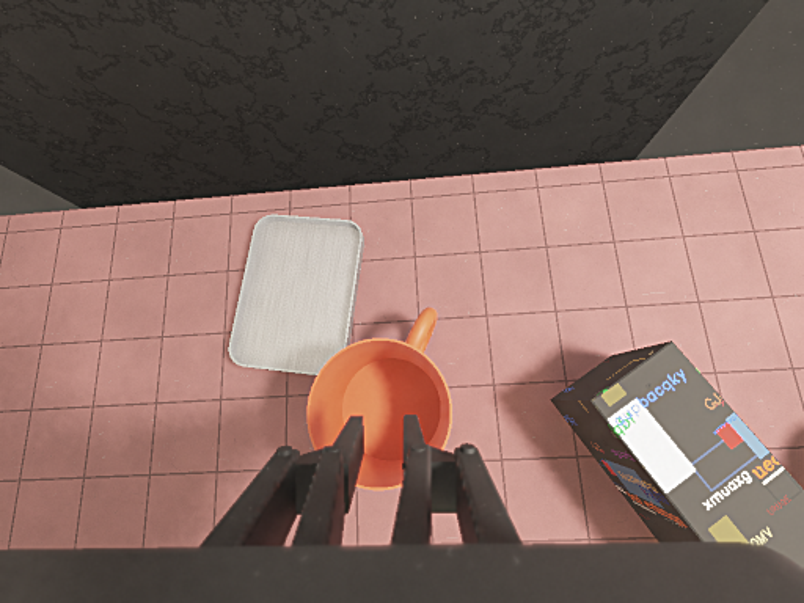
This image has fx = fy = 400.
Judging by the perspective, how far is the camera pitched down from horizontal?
76 degrees

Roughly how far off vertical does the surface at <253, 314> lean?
89 degrees

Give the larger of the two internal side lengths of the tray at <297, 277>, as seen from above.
12 centimetres

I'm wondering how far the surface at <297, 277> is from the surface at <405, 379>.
12 centimetres

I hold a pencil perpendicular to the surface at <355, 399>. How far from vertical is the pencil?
0 degrees

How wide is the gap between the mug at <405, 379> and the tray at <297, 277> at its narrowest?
1 centimetre

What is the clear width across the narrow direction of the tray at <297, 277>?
8 centimetres

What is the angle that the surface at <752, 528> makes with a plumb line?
90 degrees

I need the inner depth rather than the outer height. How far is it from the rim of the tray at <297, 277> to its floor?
1 centimetre

